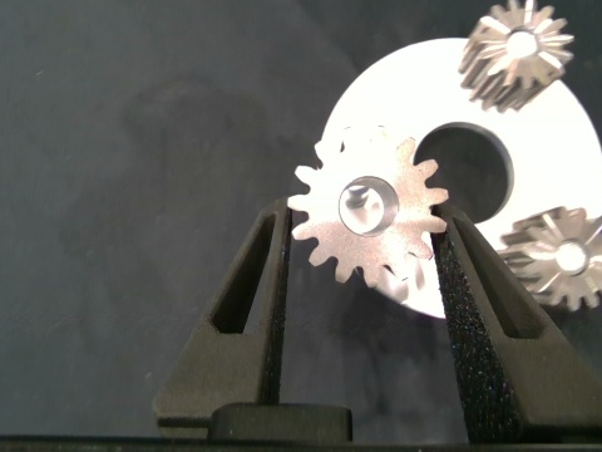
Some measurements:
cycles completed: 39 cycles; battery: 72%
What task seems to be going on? Assembling gears on a round plate
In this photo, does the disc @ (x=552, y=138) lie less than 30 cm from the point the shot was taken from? yes
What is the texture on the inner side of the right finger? Rough and speckled
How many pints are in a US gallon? 8 pints
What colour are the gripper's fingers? Black
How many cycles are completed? 39 cycles have been completed.
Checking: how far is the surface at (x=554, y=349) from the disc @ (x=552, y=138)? 16.2 cm
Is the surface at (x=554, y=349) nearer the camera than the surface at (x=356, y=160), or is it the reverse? the surface at (x=554, y=349)
